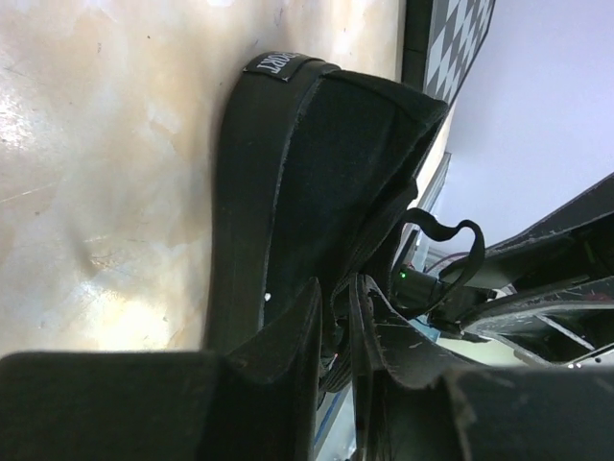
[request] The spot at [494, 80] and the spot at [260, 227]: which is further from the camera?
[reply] The spot at [494, 80]
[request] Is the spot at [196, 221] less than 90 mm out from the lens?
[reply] No
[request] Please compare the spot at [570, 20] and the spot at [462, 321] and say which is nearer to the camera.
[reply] The spot at [462, 321]
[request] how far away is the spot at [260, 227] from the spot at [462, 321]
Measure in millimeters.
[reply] Approx. 105 mm
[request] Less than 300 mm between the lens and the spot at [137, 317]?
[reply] Yes
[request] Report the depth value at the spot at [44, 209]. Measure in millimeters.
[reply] Approx. 108 mm
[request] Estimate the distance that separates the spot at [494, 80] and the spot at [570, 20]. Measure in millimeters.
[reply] Approx. 136 mm
